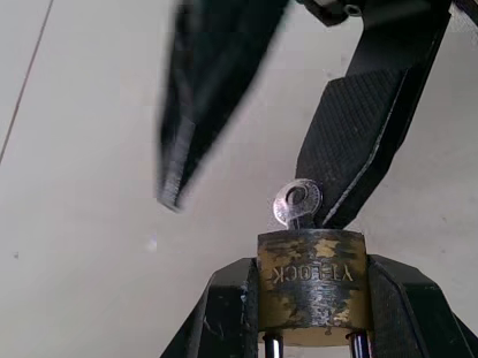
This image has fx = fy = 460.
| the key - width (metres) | 0.013 |
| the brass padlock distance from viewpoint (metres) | 0.092 |
